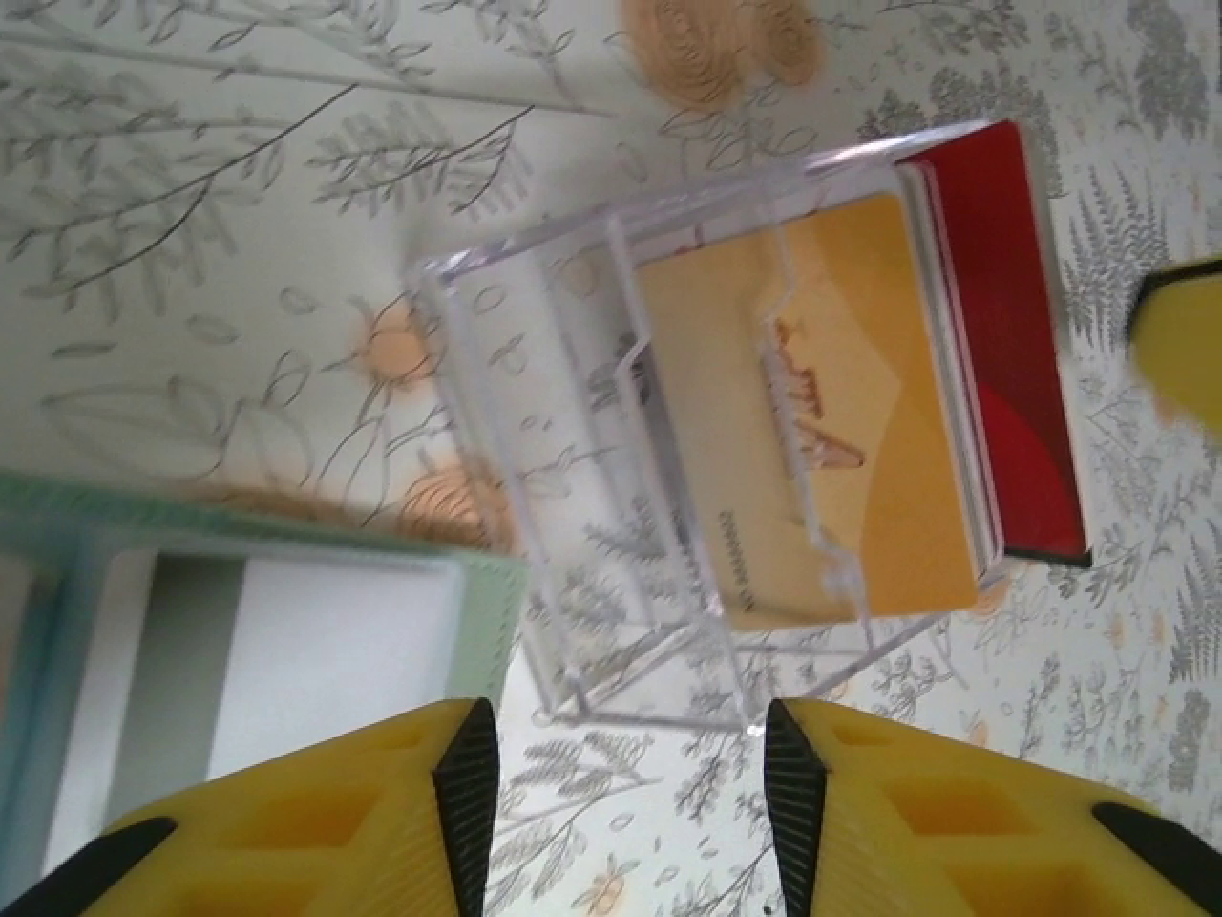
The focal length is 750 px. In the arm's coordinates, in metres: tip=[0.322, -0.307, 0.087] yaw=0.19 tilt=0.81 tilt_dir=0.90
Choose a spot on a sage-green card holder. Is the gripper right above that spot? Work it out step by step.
Sage-green card holder: pixel (251, 660)
Spot straight below the gripper: (433, 654)
Error right in the image: about -0.032 m
Error up in the image: about 0.004 m
Image right, in the arm's axes = (cos(yaw), sin(yaw)) = (cos(0.19), sin(0.19)) = (0.982, 0.189)
Image up, in the arm's axes = (-sin(yaw), cos(yaw)) = (-0.189, 0.982)
Move = error right * image right + error up * image up = -0.032 * (0.982, 0.189) + 0.004 * (-0.189, 0.982) = (-0.032, -0.002) m
New position = tip + move = (0.322, -0.307) + (-0.032, -0.002) = (0.290, -0.309) m
Distance to move = sqrt((-0.032)^2 + (-0.002)^2) = 0.032 m
Lined up (within 0.02 m)? 0.032 >= 0.02, so no
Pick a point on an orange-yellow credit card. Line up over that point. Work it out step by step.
Orange-yellow credit card: pixel (821, 409)
Spot straight below the gripper: (433, 654)
Error right in the image: about 0.066 m
Error up in the image: about 0.046 m
Image right, in the arm's axes = (cos(yaw), sin(yaw)) = (cos(0.19), sin(0.19)) = (0.982, 0.189)
Image up, in the arm's axes = (-sin(yaw), cos(yaw)) = (-0.189, 0.982)
Move = error right * image right + error up * image up = 0.066 * (0.982, 0.189) + 0.046 * (-0.189, 0.982) = (0.056, 0.058) m
New position = tip + move = (0.322, -0.307) + (0.056, 0.058) = (0.378, -0.249) m
Distance to move = sqrt(0.056^2 + 0.058^2) = 0.081 m
Lined up to begin with (within 0.02 m)? 0.081 >= 0.02, so no
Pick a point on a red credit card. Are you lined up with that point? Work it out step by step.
Red credit card: pixel (1007, 325)
Spot straight below the gripper: (433, 654)
Error right in the image: about 0.087 m
Error up in the image: about 0.061 m
Image right, in the arm's axes = (cos(yaw), sin(yaw)) = (cos(0.19), sin(0.19)) = (0.982, 0.189)
Image up, in the arm's axes = (-sin(yaw), cos(yaw)) = (-0.189, 0.982)
Move = error right * image right + error up * image up = 0.087 * (0.982, 0.189) + 0.061 * (-0.189, 0.982) = (0.074, 0.076) m
New position = tip + move = (0.322, -0.307) + (0.074, 0.076) = (0.396, -0.231) m
Distance to move = sqrt(0.074^2 + 0.076^2) = 0.106 m
Lined up (within 0.02 m)? 0.106 >= 0.02, so no
